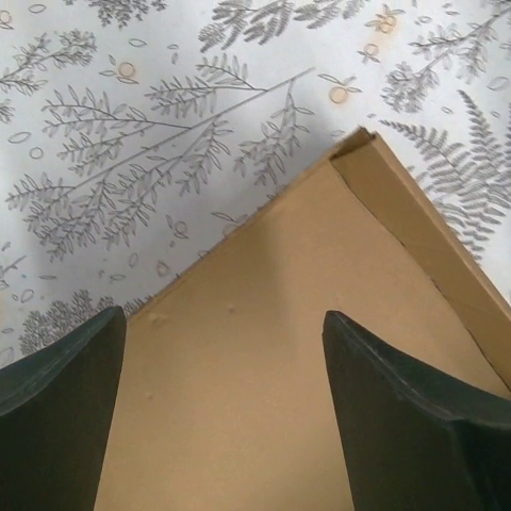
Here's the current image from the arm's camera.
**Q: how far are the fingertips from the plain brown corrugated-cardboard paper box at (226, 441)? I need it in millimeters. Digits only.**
132

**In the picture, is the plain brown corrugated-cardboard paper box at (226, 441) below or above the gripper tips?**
below

